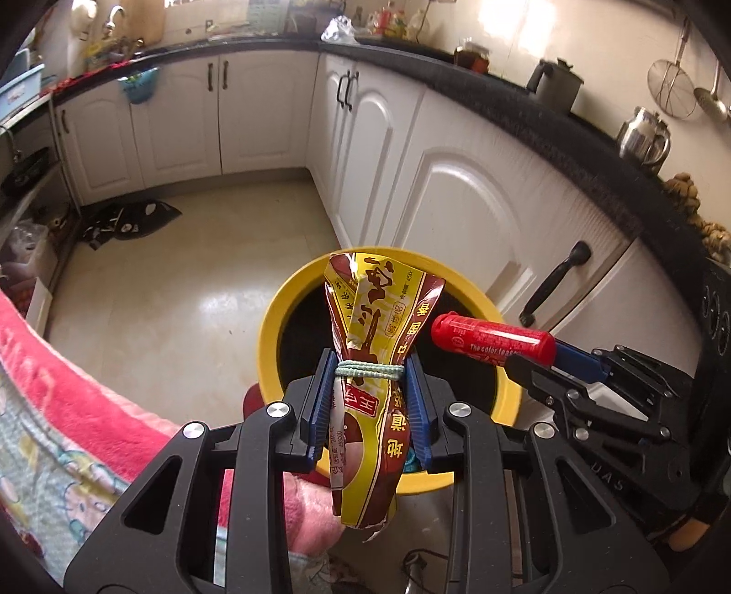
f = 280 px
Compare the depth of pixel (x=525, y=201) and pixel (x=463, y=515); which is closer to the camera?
The closer one is pixel (x=463, y=515).
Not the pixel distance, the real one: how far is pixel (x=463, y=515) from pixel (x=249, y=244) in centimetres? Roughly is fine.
110 centimeters or so.
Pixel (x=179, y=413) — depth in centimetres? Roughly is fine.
I'd estimate 57 centimeters.
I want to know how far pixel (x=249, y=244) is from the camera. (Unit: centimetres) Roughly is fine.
Roughly 101 centimeters from the viewpoint.
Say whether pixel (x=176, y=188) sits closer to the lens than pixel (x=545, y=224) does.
No
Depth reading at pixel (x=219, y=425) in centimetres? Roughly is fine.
Pixel (x=219, y=425) sits about 59 centimeters away.
